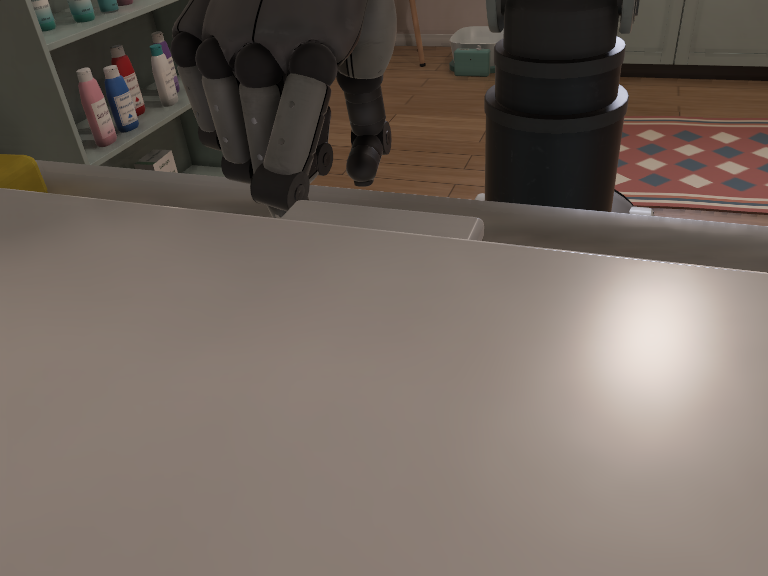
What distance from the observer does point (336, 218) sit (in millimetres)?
159

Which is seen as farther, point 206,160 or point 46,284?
point 206,160

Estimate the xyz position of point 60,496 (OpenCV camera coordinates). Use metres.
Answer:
(-0.045, 0.029, 0.091)

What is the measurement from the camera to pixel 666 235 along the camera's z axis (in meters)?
0.372

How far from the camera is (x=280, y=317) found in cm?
12.1

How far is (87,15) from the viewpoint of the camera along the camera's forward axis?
5.508 ft

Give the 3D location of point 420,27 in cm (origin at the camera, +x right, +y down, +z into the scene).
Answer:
(21.5, -153.6, 385.2)

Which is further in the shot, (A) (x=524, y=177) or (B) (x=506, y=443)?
(A) (x=524, y=177)

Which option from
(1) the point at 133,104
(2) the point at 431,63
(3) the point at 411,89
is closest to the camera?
(1) the point at 133,104

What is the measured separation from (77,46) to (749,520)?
2.192 m

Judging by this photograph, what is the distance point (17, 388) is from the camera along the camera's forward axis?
0.361 feet

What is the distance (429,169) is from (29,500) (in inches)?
96.52

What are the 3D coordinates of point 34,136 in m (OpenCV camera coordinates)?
(-0.885, -0.384, 1.654)

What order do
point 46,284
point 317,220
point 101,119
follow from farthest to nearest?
point 101,119
point 317,220
point 46,284

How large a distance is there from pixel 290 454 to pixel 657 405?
0.177 ft

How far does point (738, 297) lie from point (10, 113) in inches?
73.69

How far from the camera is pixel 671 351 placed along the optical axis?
105 millimetres

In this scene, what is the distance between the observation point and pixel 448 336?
4.44 inches

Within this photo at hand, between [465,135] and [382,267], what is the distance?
2695 millimetres

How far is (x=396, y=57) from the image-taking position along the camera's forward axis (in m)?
3.752

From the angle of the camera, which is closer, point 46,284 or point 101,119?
point 46,284

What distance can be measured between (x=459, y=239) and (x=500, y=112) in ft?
2.078

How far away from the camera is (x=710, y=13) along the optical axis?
285.2cm
